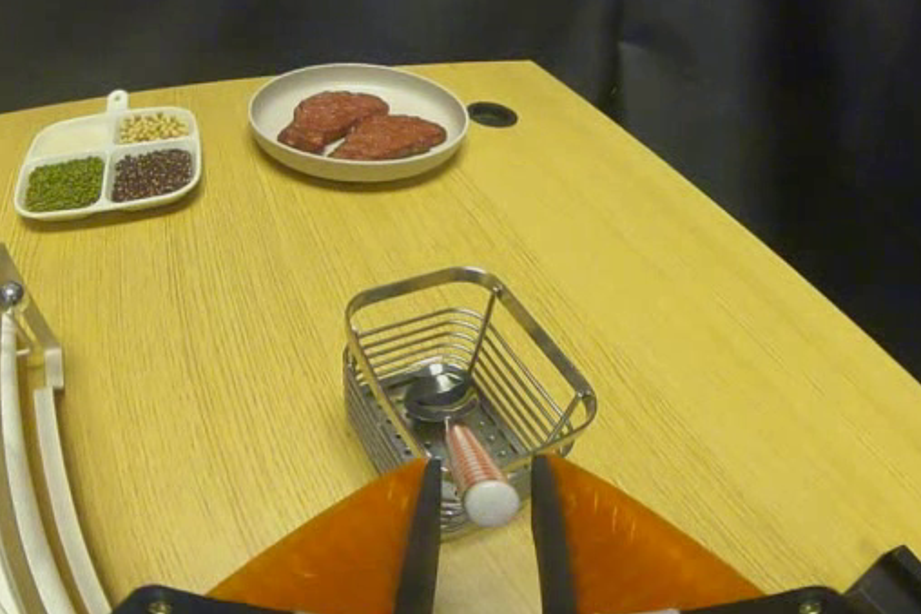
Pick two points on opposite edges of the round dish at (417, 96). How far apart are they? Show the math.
True size: about 19.4 cm
Edges: (249, 123), (468, 123)
Size in the image = 468 - 249 = 219 px
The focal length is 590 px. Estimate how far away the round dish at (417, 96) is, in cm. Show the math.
Depth = focal length * true size / size in the image = 590 * 19.4 / 219 = 52.3 cm
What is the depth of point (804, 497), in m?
0.266
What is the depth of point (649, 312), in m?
0.381
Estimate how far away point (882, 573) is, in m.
0.221
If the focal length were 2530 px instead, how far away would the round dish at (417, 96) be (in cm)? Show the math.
Depth = focal length * true size / size in the image = 2530 * 19.4 / 219 = 224.1 cm
